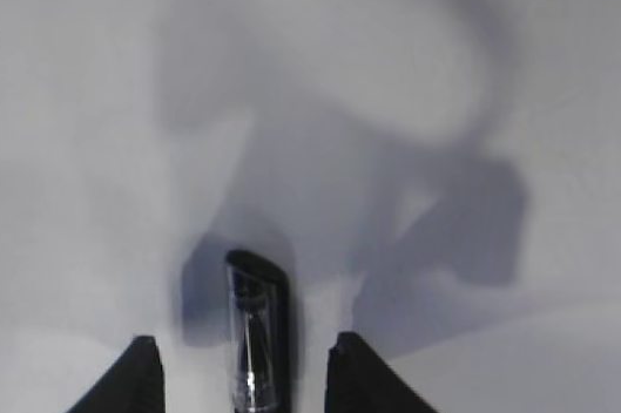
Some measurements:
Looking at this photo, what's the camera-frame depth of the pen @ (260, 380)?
around 13 centimeters
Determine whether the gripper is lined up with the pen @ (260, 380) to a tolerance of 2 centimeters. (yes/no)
yes
